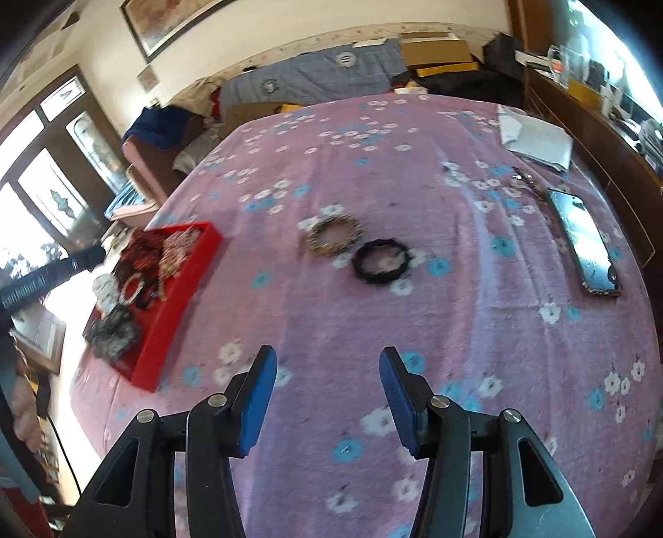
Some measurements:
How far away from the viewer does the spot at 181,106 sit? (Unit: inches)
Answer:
52.0 in.
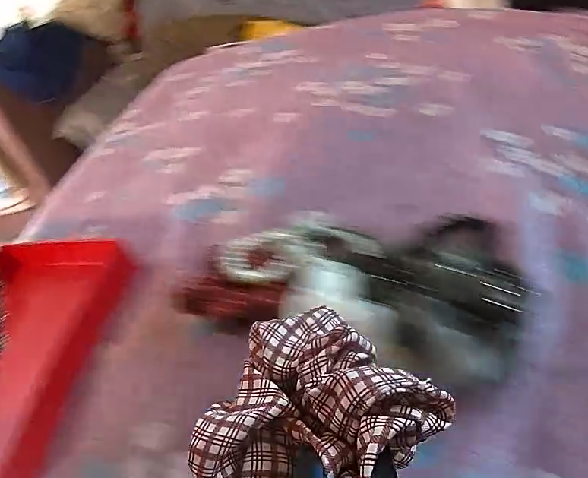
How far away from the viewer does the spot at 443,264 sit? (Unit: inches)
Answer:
9.4 in.
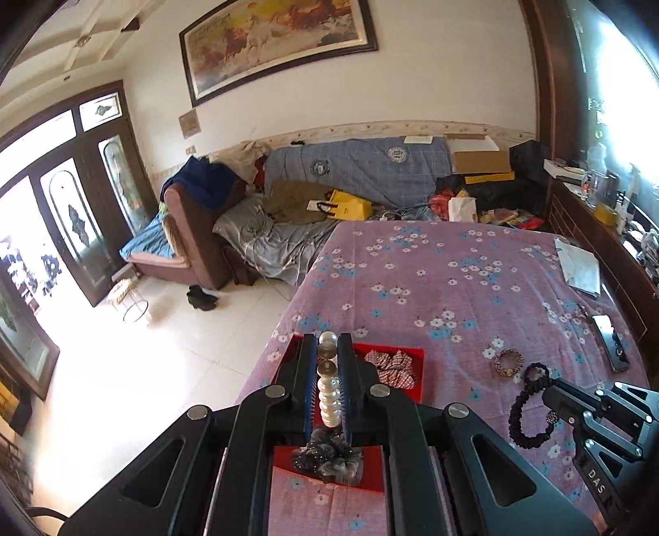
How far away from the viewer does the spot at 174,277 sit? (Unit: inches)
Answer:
82.2 in.
